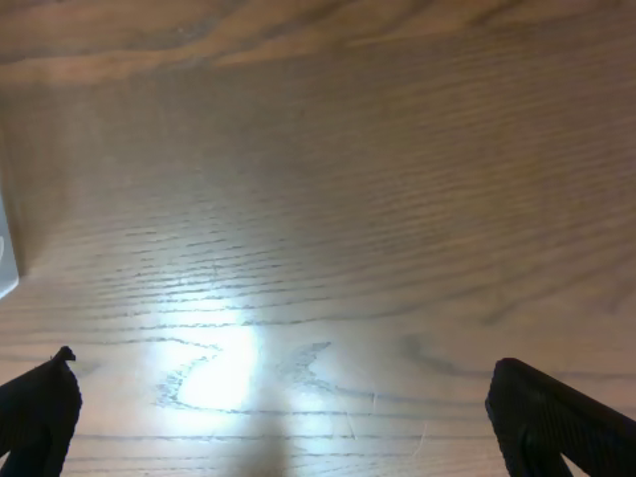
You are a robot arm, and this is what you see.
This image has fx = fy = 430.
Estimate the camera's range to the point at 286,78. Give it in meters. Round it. ~0.24 meters.
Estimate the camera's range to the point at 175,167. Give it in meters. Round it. ~0.26 meters.
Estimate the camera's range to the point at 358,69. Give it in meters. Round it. ~0.24 meters.
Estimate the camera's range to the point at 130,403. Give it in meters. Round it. ~0.30 meters.
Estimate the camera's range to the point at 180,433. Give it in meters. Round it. ~0.31 meters.
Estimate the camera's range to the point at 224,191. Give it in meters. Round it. ~0.26 meters.
